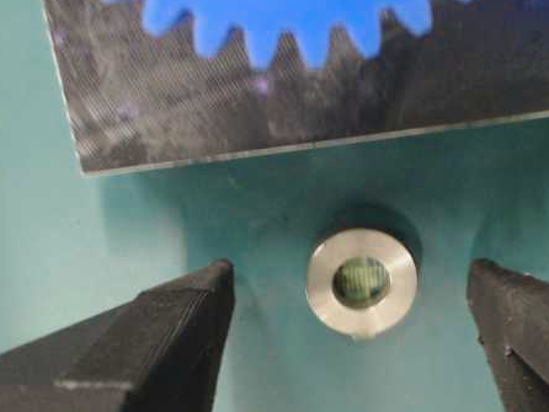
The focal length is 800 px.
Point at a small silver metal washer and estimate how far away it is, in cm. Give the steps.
Location: (361, 283)
Opposite edges: (309, 263), (412, 300)
Size in pixels = √((412 − 309)² + (300 − 263)²) = 109 px
Actual size ≈ 2.3 cm
Distance from the camera = focal length × actual size ÷ size in pixels = 800 × 2.3 ÷ 109 = 16.9 cm
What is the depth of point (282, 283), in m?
0.170
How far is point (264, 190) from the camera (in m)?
0.163
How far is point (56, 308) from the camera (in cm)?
17.3
